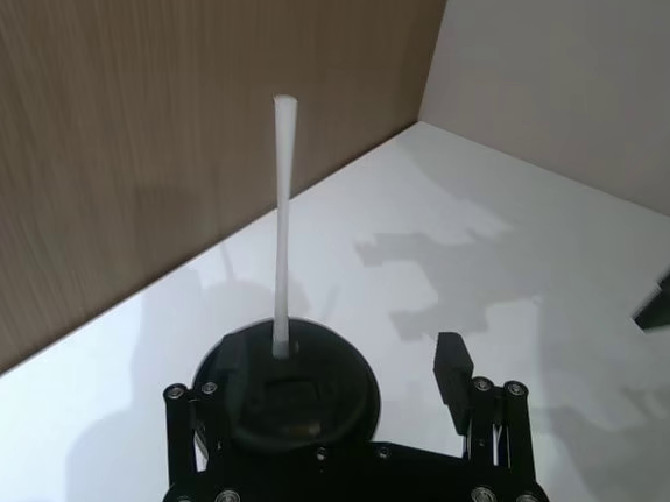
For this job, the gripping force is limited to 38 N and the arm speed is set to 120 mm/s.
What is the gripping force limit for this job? 38 N.
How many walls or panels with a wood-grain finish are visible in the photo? One wood-grain panel.
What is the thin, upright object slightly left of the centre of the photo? It is a white drinking straw.
If I'm looking through this camera, how far away is the lid near <304, 380>? 215 mm
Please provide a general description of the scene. A round, dark container top with a pale, slender tube rising from it sits on a white surface, partly behind a black gripper. A brown wood-grain panel and a plain light wall meet behind it, and soft shadows fall across the surface.
How far is pixel <33, 71> from the lid near <304, 380>? 205 mm
